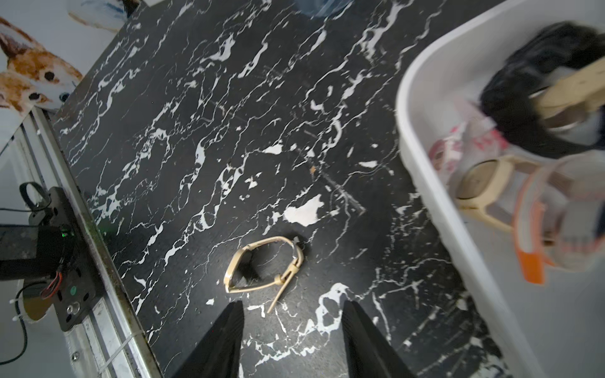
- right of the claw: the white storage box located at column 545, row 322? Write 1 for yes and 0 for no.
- 1
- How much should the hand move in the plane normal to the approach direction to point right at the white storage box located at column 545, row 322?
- 0.170 metres right, then 0.051 metres down.
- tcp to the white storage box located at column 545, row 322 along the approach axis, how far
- Approx. 0.030 metres.
